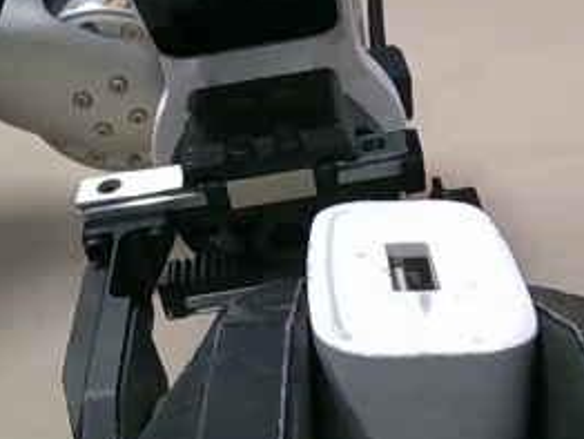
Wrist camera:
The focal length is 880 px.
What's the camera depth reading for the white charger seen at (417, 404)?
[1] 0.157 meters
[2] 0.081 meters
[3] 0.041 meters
[2] 0.081 meters
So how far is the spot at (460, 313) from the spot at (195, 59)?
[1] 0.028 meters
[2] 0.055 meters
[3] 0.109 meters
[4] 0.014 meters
[3] 0.109 meters
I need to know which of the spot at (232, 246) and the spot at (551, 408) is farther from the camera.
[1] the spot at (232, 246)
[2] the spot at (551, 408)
[1] the spot at (232, 246)
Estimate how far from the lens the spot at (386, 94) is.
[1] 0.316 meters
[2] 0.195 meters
[2] 0.195 meters
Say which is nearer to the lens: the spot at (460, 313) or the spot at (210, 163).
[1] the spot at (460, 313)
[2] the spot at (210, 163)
[1] the spot at (460, 313)
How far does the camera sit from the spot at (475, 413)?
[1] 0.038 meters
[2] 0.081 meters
[2] 0.081 meters
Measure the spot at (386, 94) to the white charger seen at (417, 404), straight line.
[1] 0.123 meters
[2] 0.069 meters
[1] 0.123 meters
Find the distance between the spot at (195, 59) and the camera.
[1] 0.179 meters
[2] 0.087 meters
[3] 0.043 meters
[1] 0.179 meters
